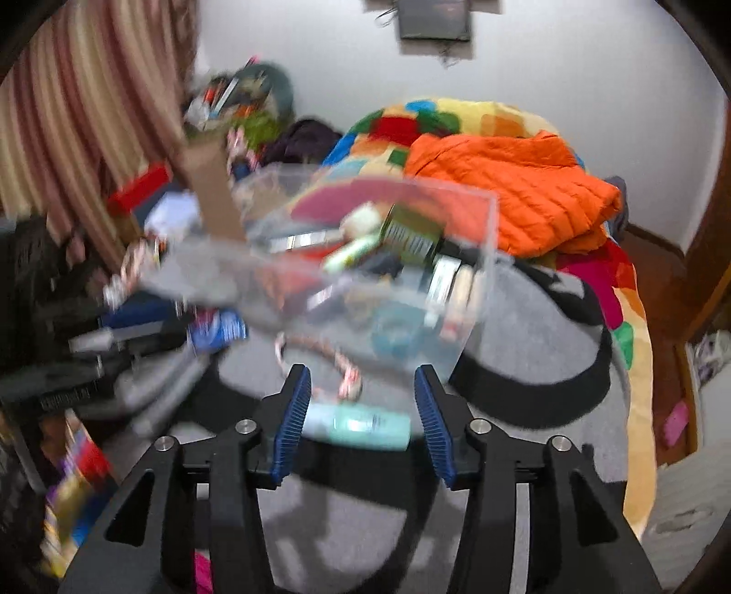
### which is nearer, pixel (x=326, y=130) or pixel (x=381, y=434)
pixel (x=381, y=434)

### Which is nearest the camera out of pixel (x=225, y=396) and pixel (x=372, y=87)?
pixel (x=225, y=396)

### Is the camera closer to pixel (x=404, y=71) than to pixel (x=176, y=298)? Write 1 for yes and 0 for no.
0

### For this image, determine the depth of pixel (x=331, y=249). Answer in cm. Just the number.
28.1

### I'd like to know the distance between pixel (x=331, y=249) and pixel (x=372, y=87). Answer in cm. Just the number.
165.3

